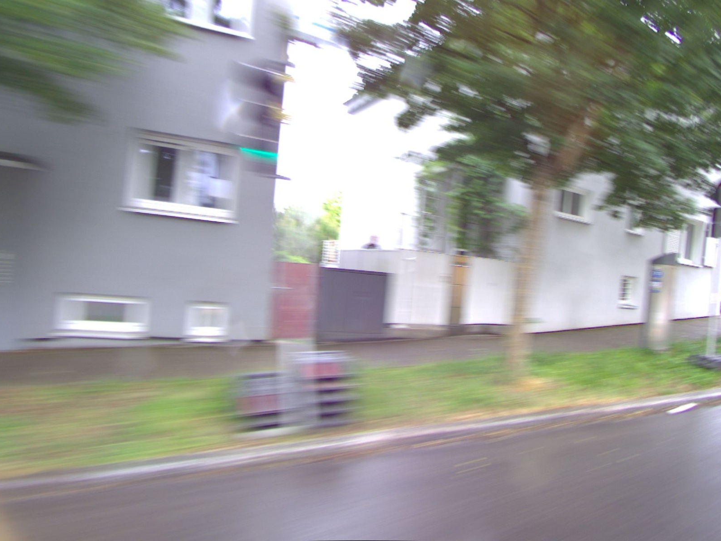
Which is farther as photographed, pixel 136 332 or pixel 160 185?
pixel 160 185

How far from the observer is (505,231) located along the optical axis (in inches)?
391

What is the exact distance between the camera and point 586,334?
9.57 meters

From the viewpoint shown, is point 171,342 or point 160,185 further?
point 160,185

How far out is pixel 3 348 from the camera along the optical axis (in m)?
6.32

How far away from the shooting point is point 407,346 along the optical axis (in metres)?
7.92

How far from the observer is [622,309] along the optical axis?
11428mm

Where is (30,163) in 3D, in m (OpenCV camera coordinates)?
(-4.73, -1.47, 6.43)

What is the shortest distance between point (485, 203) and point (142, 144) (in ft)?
23.8

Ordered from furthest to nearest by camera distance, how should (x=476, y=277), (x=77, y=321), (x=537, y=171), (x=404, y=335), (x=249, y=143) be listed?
(x=476, y=277) → (x=404, y=335) → (x=77, y=321) → (x=537, y=171) → (x=249, y=143)

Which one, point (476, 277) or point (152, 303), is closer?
point (152, 303)

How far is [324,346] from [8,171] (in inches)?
206

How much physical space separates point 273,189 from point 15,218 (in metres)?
3.68

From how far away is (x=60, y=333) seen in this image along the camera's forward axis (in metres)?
6.66

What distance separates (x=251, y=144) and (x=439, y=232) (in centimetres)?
856

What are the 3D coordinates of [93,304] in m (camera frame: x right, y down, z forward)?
(-4.14, 0.50, 6.94)

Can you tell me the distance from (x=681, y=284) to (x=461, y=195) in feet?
25.4

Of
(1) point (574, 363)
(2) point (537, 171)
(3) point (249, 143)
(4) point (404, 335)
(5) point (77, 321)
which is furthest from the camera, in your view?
(4) point (404, 335)

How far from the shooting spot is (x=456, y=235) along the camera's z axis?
10.2 metres

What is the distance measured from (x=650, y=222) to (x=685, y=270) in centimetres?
721

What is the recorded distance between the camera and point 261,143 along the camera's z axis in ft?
12.7

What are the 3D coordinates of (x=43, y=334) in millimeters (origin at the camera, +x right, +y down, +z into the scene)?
(-4769, 925, 6732)

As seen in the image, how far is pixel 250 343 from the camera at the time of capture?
24.1 ft
